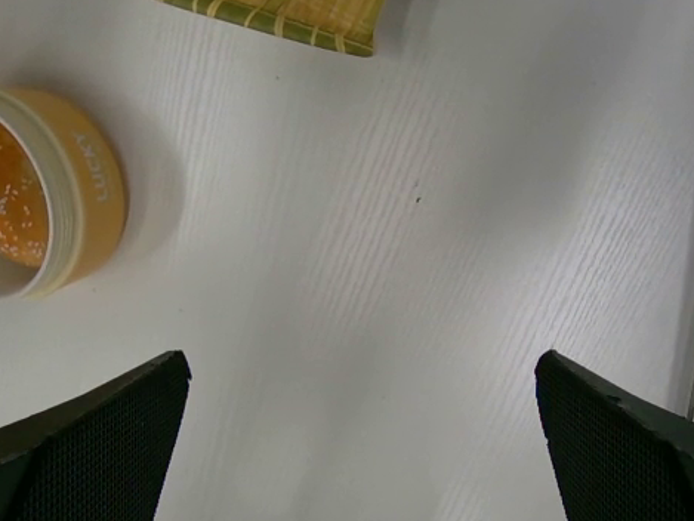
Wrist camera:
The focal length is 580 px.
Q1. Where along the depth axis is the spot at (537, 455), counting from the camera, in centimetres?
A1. 31 cm.

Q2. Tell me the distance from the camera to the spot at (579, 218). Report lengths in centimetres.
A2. Around 27 cm.

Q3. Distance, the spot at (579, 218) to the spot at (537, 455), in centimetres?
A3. Roughly 13 cm.

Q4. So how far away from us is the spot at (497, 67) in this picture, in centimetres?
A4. I'd say 26 cm.

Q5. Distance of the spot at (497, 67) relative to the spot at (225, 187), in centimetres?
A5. About 16 cm, straight-line.

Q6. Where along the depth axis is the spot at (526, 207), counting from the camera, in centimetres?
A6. I'd estimate 28 cm.

